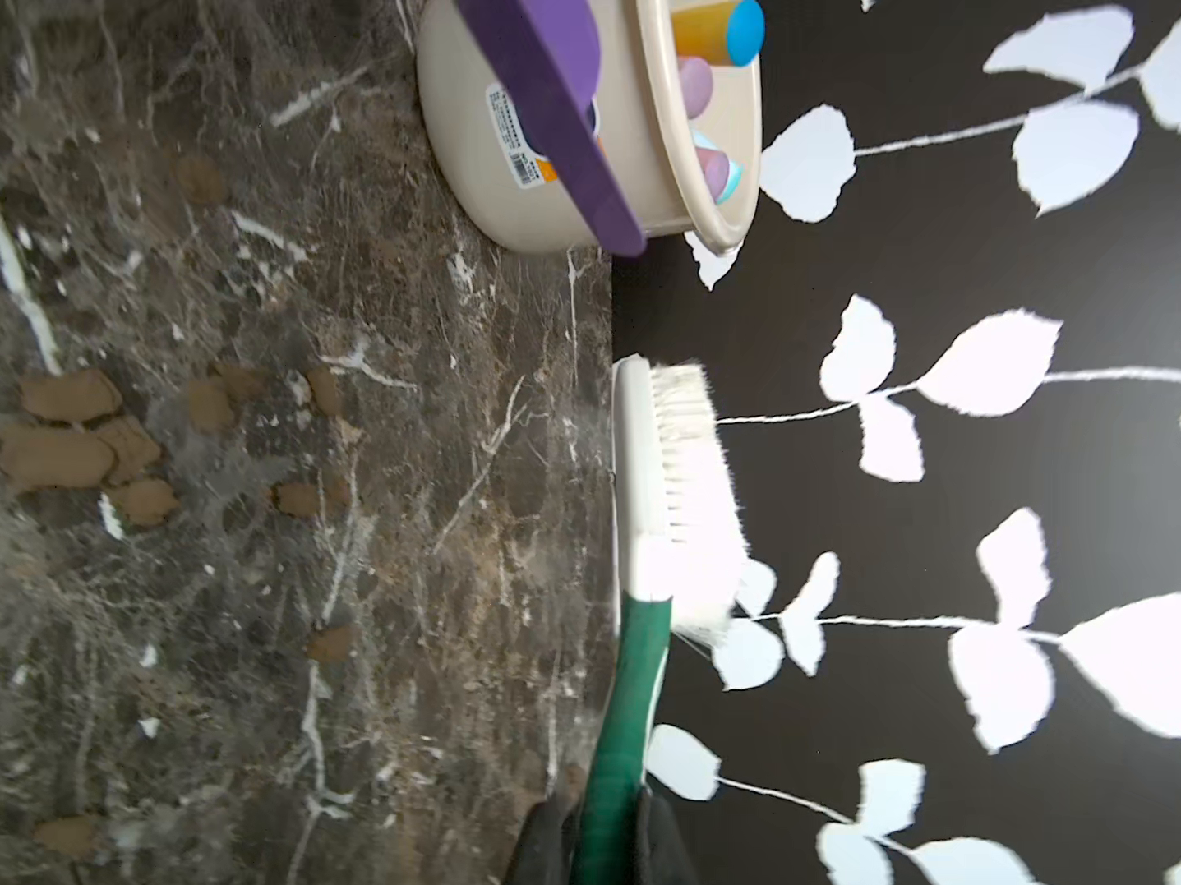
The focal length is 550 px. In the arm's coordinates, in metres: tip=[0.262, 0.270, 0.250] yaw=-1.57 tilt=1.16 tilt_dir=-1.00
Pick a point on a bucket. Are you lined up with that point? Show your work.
Bucket: at (506, 182)
Spot straight below the gripper: (28, 665)
Gap right in the image ≈ 0.187 m
Gap up in the image ≈ 0.255 m
Image right, in the arm's axes = (cos(yaw), sin(yaw)) = (cos(-1.57), sin(-1.57)) = (0.001, -1.000)
Image up, in the arm's axes = (-sin(yaw), cos(yaw)) = (1.000, 0.001)
Move = gap right · image right + gap up · image up = 0.187 · (0.001, -1.000) + 0.255 · (1.000, 0.001) = (0.255, -0.187) m
Goal = tip + move = (0.262, 0.270) + (0.255, -0.187) = (0.517, 0.083) m
Distance to move = √(0.255² + (-0.187)²) = 0.316 m
Lined up (within 0.02 m)? 0.316 ≥ 0.02, so no
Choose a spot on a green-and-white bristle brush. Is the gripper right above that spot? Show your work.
Green-and-white bristle brush: at (681, 539)
Spot straight below the gripper: (28, 665)
Gap right in the image ≈ 0.029 m
Gap up in the image ≈ 0.046 m
Image right, in the arm's axes = (cos(yaw), sin(yaw)) = (cos(-1.57), sin(-1.57)) = (0.001, -1.000)
Image up, in the arm's axes = (-sin(yaw), cos(yaw)) = (1.000, 0.001)
Move = gap right · image right + gap up · image up = 0.029 · (0.001, -1.000) + 0.046 · (1.000, 0.001) = (0.046, -0.029) m
Goal = tip + move = (0.262, 0.270) + (0.046, -0.029) = (0.308, 0.241) m
Distance to move = √(0.046² + (-0.029)²) = 0.054 m
Lined up (within 0.02 m)? 0.054 ≥ 0.02, so no
